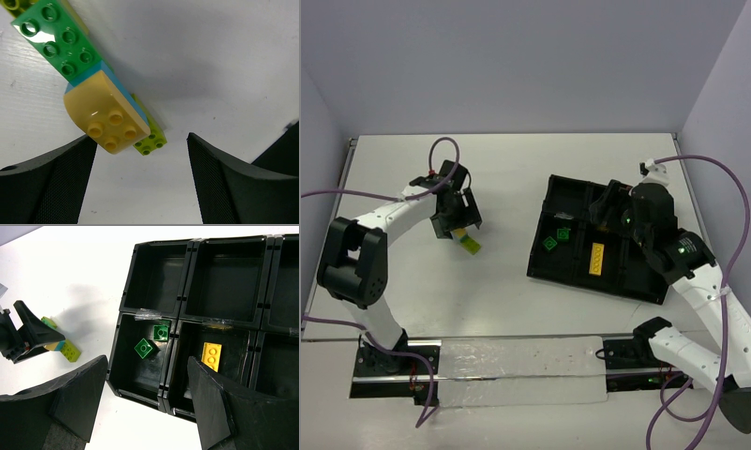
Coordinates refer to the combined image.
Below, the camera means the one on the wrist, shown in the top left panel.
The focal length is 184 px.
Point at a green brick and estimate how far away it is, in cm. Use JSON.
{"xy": [56, 39], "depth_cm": 11.4}
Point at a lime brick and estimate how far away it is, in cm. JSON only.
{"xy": [150, 141], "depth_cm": 18.7}
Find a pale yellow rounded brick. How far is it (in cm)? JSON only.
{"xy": [107, 121], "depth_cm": 11.6}
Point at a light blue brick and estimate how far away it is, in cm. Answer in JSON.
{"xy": [95, 68], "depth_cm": 11.8}
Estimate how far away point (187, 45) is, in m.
0.164
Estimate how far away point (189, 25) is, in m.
0.155
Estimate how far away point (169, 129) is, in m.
0.212
